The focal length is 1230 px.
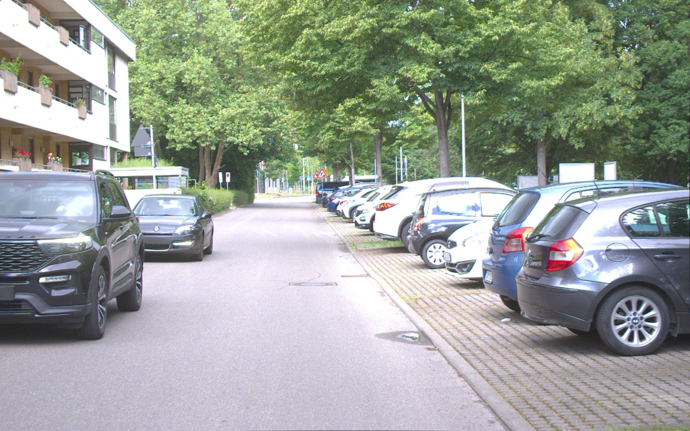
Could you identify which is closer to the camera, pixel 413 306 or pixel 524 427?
pixel 524 427

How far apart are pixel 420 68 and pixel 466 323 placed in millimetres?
15428

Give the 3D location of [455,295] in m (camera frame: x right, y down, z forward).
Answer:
(1.61, 1.20, 17.66)

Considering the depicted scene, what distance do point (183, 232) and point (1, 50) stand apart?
20614 millimetres

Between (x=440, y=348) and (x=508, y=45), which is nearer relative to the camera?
(x=440, y=348)

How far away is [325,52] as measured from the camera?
29505mm

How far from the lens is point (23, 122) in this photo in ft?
142

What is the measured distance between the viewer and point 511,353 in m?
11.4

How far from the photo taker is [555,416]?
8.21 meters

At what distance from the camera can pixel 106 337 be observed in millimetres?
12651

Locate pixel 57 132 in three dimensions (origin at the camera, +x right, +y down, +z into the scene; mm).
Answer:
(-11337, -3114, 48942)

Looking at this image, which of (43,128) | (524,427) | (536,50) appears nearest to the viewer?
(524,427)

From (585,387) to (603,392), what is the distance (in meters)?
0.46

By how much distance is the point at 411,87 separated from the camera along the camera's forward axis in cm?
3433

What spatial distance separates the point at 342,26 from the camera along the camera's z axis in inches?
1120

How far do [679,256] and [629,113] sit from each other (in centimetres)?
4649

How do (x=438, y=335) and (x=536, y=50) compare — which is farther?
(x=536, y=50)

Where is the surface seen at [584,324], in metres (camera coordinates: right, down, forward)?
(2.06, 0.96, 10.50)

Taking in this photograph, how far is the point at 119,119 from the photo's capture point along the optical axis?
210 ft

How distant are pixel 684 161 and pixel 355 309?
51023 mm

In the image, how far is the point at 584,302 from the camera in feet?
34.5

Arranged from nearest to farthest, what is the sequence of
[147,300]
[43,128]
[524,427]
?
[524,427]
[147,300]
[43,128]

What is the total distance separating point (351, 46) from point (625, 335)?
2139 cm
